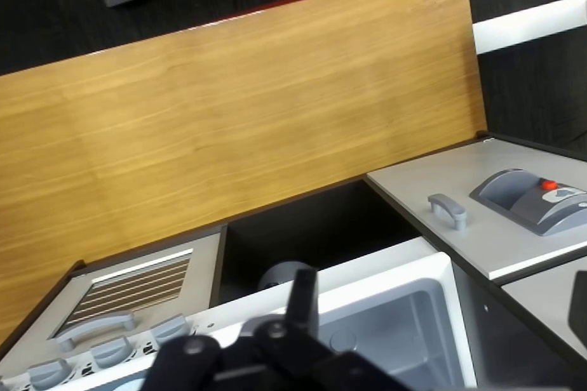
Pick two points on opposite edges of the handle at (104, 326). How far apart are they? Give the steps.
True size: about 9.8 cm
Opposite edges: (57, 342), (133, 317)
Size in pixels = sqrt((133 - 57)^2 + (342 - 317)^2) = 80 px
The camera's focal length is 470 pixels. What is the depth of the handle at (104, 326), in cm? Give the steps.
Depth = focal length * true size / size in pixels = 470 * 9.8 / 80 = 57.6 cm
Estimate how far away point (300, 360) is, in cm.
10.3
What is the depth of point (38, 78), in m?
0.86
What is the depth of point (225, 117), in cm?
95.6
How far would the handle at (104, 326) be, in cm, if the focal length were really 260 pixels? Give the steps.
Depth = focal length * true size / size in pixels = 260 * 9.8 / 80 = 31.9 cm
